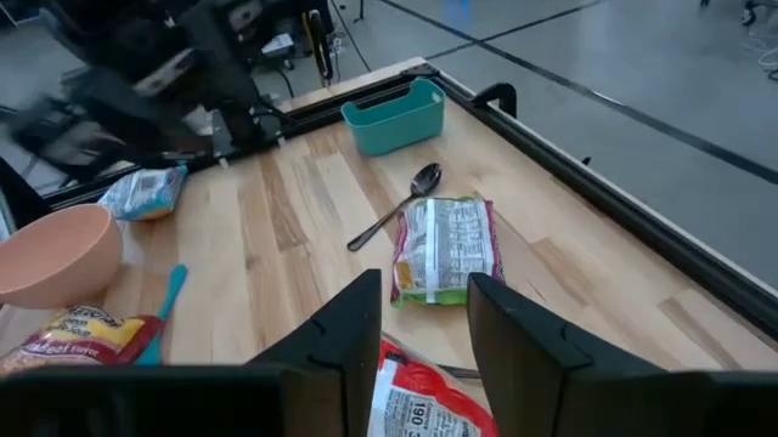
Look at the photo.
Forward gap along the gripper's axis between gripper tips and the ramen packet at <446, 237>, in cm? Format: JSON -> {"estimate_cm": 26.8}
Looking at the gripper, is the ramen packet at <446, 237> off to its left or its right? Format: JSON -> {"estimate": "right"}
